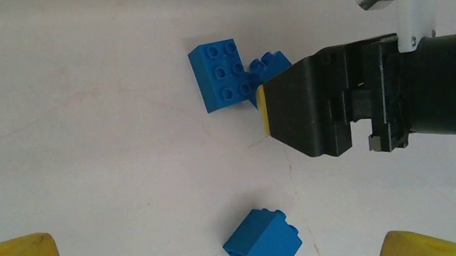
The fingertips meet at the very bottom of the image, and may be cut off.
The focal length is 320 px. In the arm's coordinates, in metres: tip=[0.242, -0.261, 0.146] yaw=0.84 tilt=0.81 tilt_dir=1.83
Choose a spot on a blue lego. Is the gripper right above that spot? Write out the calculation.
Blue lego: at (264, 244)
Where the gripper would land: (116, 220)
Error right in the picture ≈ 0.092 m
Error up in the picture ≈ -0.017 m
Picture right, in the arm's axes = (cos(yaw), sin(yaw)) = (cos(0.84), sin(0.84)) = (0.667, 0.745)
Picture up, in the arm's axes = (-sin(yaw), cos(yaw)) = (-0.745, 0.667)
Move = error right × picture right + error up × picture up = 0.092 × (0.667, 0.745) + (-0.017) × (-0.745, 0.667) = (0.074, 0.057) m
Goal = tip + move = (0.242, -0.261) + (0.074, 0.057) = (0.316, -0.204) m
Distance to move = √(0.074² + 0.057²) = 0.093 m
Lined up (within 0.02 m)? 0.093 ≥ 0.02, so no
